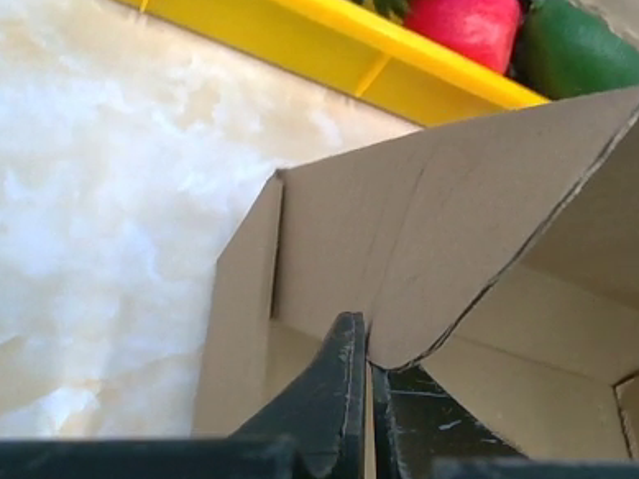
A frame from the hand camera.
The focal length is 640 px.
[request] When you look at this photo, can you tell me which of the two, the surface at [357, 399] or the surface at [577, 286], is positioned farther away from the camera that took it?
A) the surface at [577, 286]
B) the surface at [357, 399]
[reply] A) the surface at [577, 286]
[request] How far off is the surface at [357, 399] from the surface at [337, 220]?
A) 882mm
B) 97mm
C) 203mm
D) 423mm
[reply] B) 97mm
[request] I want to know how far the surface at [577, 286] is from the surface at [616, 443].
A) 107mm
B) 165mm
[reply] A) 107mm
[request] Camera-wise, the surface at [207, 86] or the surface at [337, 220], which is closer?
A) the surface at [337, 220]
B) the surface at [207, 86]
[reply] A) the surface at [337, 220]
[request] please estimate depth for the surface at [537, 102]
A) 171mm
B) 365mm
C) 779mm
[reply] B) 365mm
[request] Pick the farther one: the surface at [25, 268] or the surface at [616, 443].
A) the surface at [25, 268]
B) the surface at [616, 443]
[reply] B) the surface at [616, 443]
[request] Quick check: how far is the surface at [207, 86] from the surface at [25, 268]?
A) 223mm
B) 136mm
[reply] B) 136mm
